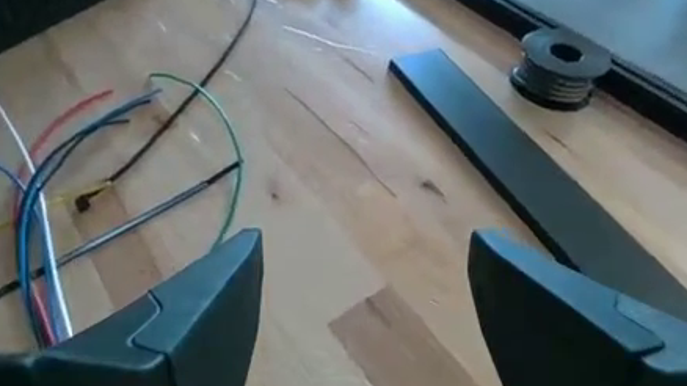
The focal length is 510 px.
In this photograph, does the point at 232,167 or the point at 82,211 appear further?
the point at 232,167

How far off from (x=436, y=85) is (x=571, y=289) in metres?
0.335

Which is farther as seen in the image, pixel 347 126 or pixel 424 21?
pixel 424 21

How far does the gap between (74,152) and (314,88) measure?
0.176 metres

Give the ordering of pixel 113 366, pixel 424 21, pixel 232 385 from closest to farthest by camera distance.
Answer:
pixel 113 366, pixel 232 385, pixel 424 21

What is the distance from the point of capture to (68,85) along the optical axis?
1.202 feet

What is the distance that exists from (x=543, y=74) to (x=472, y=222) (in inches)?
5.85

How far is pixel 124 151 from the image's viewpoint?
32.9cm

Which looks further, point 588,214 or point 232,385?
point 588,214

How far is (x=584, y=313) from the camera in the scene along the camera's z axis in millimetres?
71

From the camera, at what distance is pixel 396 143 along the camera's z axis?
359 mm

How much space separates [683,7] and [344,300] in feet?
8.630

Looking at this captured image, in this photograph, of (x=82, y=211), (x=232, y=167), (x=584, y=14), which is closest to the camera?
(x=82, y=211)

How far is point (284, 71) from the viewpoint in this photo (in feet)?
1.319

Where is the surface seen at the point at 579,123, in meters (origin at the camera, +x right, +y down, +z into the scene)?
(0.181, -0.054, 0.394)

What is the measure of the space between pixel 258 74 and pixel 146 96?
8.6 cm

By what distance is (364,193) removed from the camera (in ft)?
1.068

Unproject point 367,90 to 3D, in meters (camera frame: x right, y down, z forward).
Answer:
(0.019, -0.081, 0.397)

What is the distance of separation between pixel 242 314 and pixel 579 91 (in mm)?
379

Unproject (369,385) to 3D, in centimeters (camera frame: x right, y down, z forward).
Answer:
(1.2, 9.1, 24.6)

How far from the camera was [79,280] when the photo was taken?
266 millimetres

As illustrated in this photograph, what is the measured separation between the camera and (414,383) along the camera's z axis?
0.248 meters

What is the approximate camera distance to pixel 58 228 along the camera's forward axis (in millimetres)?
285
